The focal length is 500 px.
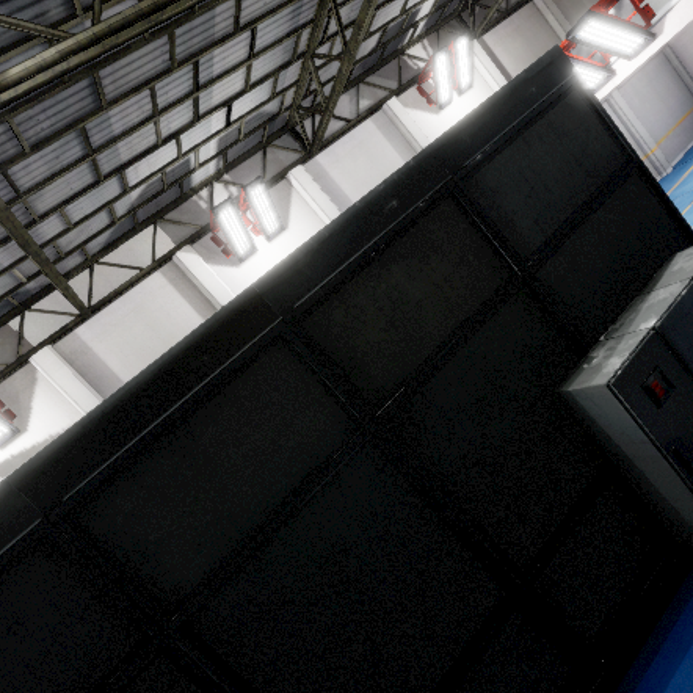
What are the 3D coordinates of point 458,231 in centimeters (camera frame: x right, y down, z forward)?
(100, -99, 446)

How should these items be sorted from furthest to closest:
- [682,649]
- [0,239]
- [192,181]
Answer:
[192,181], [0,239], [682,649]

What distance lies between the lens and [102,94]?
28.2ft

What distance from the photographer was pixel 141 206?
41.3 feet

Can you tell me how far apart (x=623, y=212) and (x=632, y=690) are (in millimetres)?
4403

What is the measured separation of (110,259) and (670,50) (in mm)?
22082

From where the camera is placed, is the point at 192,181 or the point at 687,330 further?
the point at 192,181

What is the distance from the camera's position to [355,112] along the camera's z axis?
15.9 metres

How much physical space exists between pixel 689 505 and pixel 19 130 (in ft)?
31.9

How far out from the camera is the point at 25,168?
8789 millimetres

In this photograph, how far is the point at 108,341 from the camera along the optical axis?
41.5ft

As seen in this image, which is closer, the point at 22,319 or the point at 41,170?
the point at 41,170

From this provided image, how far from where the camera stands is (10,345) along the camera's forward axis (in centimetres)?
1209

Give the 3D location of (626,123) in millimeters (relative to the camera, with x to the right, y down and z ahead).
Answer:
(10417, -8183, 18884)

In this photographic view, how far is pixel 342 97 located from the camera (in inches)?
626

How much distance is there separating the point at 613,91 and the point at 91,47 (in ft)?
62.3

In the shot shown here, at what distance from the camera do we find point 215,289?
13382mm

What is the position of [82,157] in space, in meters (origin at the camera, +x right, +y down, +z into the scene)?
(-4.71, -3.34, 9.60)

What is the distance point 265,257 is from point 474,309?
10557mm

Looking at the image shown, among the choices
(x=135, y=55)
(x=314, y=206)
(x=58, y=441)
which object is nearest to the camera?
(x=58, y=441)

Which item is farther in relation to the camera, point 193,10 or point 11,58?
point 193,10

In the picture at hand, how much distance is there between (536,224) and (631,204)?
4.00 feet

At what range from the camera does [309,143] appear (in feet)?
49.1
